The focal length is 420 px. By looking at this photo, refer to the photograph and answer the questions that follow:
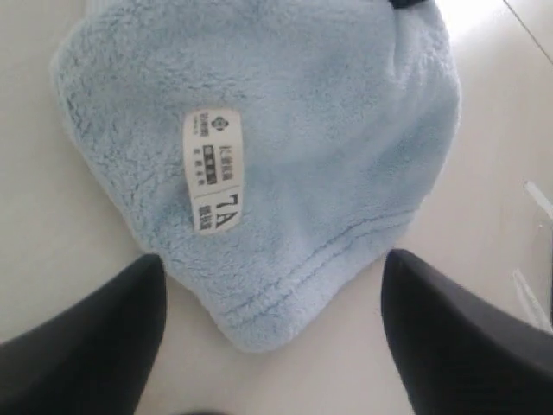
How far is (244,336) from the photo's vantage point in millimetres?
171

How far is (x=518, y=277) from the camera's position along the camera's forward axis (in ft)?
1.096

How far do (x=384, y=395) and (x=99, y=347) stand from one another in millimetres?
180

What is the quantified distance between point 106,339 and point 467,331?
2.55 inches

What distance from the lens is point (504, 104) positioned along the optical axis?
438 millimetres

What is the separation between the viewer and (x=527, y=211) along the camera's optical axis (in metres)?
0.382

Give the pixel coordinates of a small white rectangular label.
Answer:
(214, 170)

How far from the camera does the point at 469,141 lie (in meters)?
0.368

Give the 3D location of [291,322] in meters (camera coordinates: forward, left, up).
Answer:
(0.180, -0.007, -0.057)

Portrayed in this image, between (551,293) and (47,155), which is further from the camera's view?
(551,293)

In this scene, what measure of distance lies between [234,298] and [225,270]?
1.2 centimetres

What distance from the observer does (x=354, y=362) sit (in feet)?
0.690

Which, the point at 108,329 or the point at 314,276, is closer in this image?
the point at 108,329

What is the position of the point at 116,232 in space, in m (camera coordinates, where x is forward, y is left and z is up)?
(0.163, 0.061, -0.017)

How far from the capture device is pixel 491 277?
311 mm

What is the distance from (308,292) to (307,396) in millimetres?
45

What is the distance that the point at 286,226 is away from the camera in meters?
0.193

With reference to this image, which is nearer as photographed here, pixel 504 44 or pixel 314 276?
pixel 314 276
